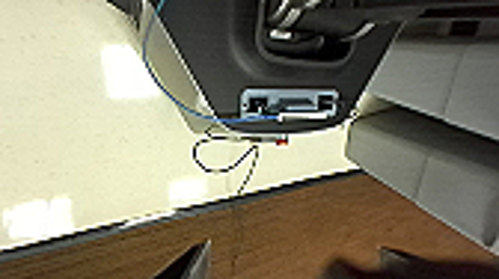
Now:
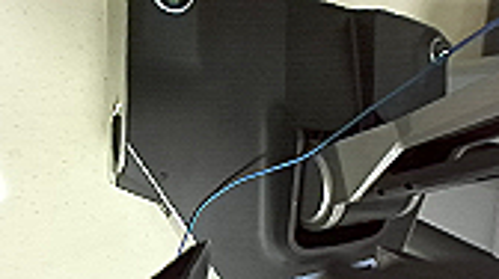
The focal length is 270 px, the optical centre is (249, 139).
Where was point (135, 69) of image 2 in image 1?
out of view
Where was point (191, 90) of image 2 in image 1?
out of view
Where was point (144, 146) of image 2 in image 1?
out of view
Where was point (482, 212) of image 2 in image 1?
[434, 80]
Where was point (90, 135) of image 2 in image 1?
out of view
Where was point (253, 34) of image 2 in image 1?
out of view
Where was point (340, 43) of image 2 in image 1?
out of view
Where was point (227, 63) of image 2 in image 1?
out of view
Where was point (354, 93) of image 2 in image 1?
out of view
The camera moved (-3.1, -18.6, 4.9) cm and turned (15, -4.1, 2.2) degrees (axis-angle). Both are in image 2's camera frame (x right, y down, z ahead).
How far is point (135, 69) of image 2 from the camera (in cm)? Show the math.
Same point in image 1: out of view, so can't triangulate
Estimated depth ≈ 33.5 cm
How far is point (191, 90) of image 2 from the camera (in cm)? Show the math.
Same point in image 1: out of view, so can't triangulate
Estimated depth ≈ 35.9 cm
